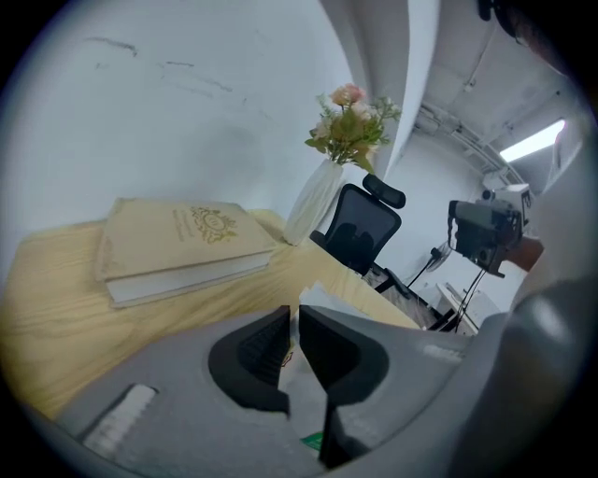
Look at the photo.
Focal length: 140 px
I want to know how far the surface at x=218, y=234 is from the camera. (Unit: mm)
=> Close to 175mm.
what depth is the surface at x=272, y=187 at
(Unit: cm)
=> It's roughly 41.9cm from the lens.
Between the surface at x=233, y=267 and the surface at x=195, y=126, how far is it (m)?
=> Somewhere around 0.238m.
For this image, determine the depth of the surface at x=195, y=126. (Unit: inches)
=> I'd estimate 6.6in.
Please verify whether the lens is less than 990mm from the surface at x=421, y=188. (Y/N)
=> N
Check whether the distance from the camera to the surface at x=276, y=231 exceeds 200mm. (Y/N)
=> Y
